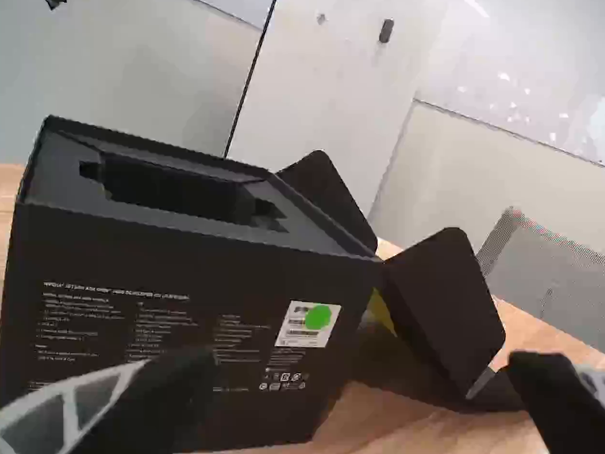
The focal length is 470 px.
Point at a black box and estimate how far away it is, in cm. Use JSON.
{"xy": [146, 249], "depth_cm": 22.7}
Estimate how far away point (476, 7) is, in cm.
288.0
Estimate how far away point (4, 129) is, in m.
1.60
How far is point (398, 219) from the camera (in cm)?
312.8
